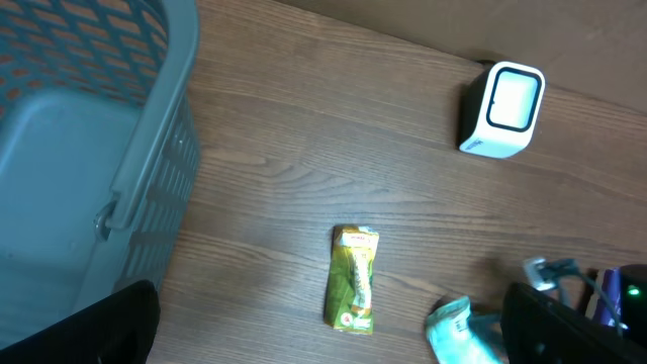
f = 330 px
If a crop mistakenly cut the part of the basket @ 99,148 out of the photo, which half was kept, left or right?
Answer: right
Is the strip of image to the left of the basket @ 99,148 wider than the strip to its right?
Answer: no
